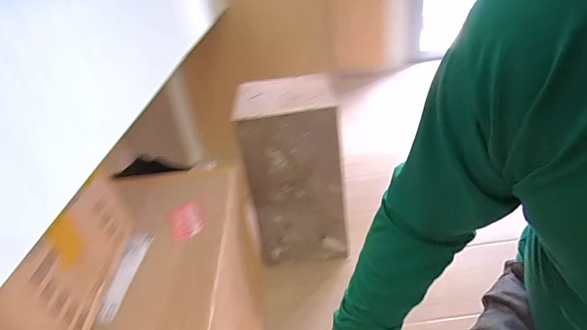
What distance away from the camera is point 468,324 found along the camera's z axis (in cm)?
78.5

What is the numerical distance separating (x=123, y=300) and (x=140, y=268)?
51 mm

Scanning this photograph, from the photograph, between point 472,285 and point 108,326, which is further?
point 472,285

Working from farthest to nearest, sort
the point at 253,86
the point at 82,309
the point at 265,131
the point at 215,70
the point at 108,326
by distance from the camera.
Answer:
the point at 215,70
the point at 253,86
the point at 265,131
the point at 108,326
the point at 82,309

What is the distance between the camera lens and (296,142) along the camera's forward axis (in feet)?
2.675

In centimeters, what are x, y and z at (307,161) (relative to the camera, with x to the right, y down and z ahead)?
(3.3, -0.9, 84.2)

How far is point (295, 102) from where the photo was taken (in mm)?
823

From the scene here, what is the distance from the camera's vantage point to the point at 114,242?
49.3cm

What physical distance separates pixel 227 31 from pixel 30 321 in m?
0.881

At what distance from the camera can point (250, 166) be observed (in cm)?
84.1

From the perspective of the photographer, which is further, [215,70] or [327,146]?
[215,70]

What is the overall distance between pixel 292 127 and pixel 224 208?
0.921ft

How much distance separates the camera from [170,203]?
0.623 m

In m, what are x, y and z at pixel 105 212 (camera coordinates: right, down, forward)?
(-0.256, 0.065, 0.488)

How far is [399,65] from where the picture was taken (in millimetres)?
2308

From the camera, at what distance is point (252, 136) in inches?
31.11

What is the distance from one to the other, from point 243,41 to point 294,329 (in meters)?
0.836

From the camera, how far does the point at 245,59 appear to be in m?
1.207

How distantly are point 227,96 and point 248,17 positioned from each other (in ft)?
1.230

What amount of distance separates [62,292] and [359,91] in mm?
1920

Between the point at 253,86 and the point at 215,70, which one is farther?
the point at 215,70

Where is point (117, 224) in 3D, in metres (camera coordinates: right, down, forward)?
(-0.249, 0.084, 0.505)

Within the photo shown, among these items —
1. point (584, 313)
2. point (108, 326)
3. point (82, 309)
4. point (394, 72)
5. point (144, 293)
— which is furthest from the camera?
point (394, 72)
